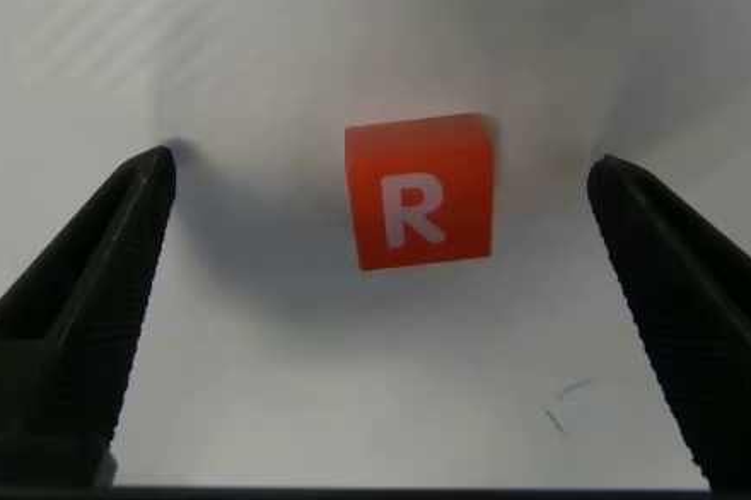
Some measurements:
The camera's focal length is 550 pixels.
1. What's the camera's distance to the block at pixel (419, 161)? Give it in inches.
4.3
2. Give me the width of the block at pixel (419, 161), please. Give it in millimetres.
29
